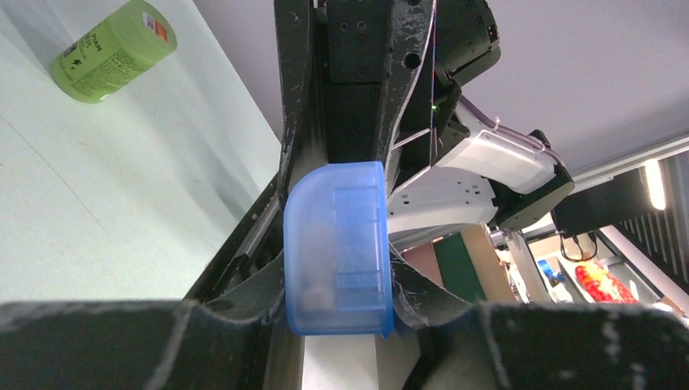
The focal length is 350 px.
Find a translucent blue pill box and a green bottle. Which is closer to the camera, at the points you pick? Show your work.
Translucent blue pill box: pixel (338, 284), depth ≈ 7.8 cm
Green bottle: pixel (125, 45), depth ≈ 29.8 cm
Comparison: 7.8 < 29.8
Closer to the camera: translucent blue pill box
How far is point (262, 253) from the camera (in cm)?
49.5
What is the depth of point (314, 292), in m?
0.08
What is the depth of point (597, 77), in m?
0.66
